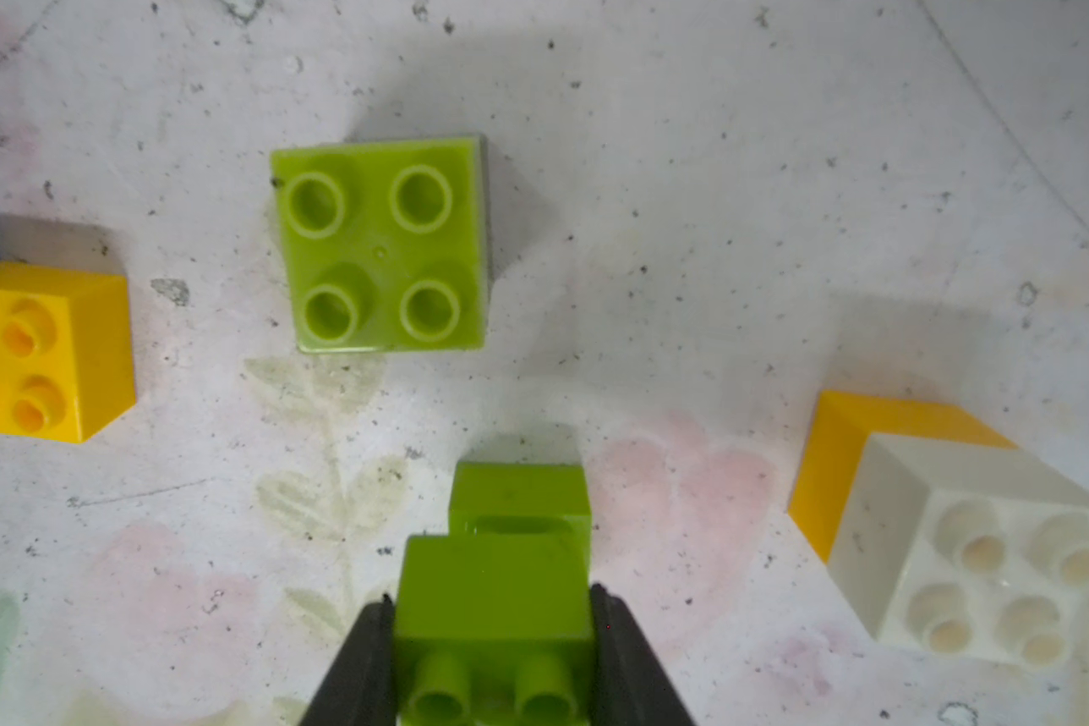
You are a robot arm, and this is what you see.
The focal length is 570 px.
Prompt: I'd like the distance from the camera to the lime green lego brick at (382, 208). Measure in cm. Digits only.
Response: 8.8

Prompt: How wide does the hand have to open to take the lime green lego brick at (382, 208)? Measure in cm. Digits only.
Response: 3.3

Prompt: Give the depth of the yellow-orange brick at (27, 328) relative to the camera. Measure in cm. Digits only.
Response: 11.7

